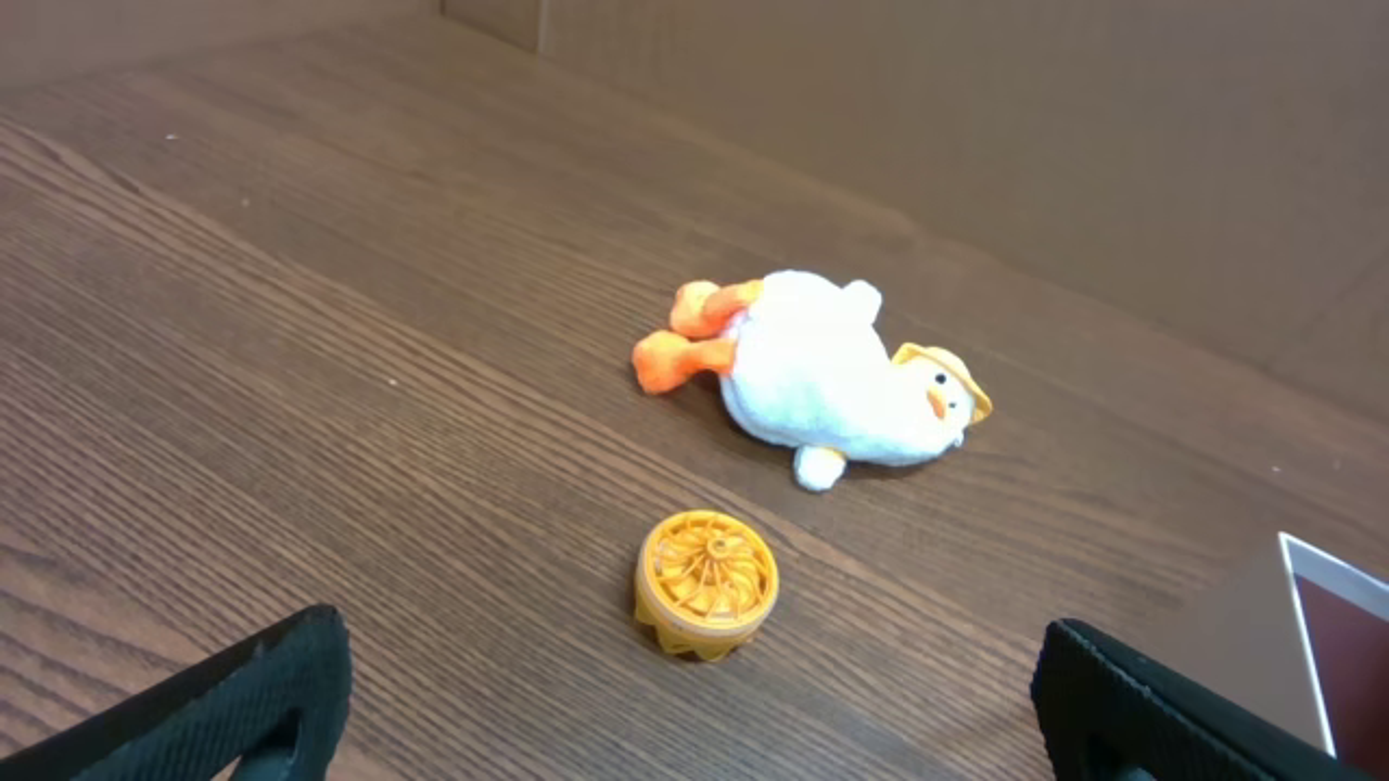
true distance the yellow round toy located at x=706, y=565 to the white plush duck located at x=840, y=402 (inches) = 4.0
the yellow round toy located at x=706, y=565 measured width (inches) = 2.0
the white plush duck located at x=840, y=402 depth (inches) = 12.2
